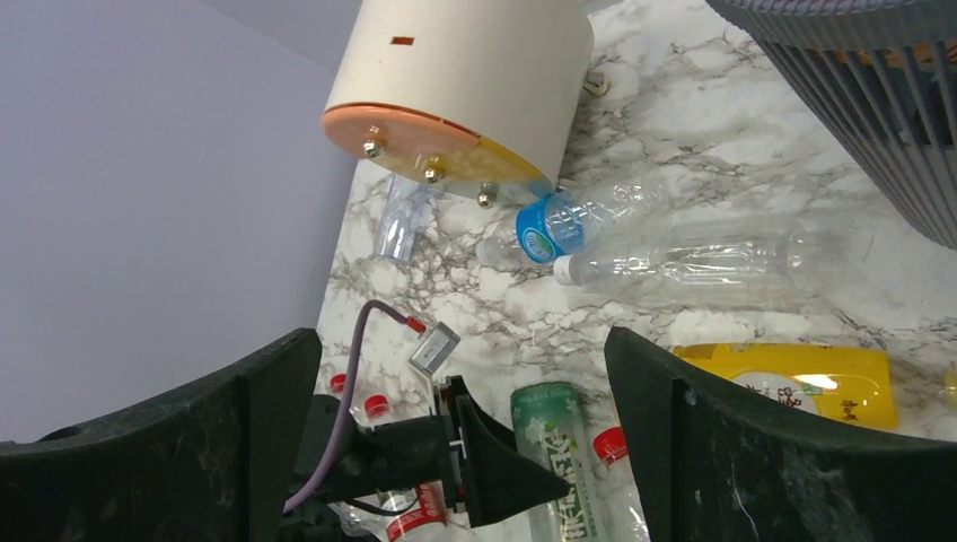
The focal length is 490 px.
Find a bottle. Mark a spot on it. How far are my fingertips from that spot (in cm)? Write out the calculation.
Where the fingertips would meet: at (459, 334), depth ≈ 14.9 cm
Bottle: at (543, 232), depth ≈ 48.5 cm
Ahead = object depth - fingertip depth = 48.5 - 14.9 = 33.6 cm
Right of the fingertips ≈ 6.7 cm
Down from the fingertips ≈ -6.0 cm
Total distance = √(ahead² + right² + down²) = √(33.6² + 6.7² + (-6.0)²) = 34.8 cm
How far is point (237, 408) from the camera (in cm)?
9.8
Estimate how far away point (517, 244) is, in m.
0.548
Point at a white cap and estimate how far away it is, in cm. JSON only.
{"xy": [563, 264], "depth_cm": 47.6}
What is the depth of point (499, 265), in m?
0.608
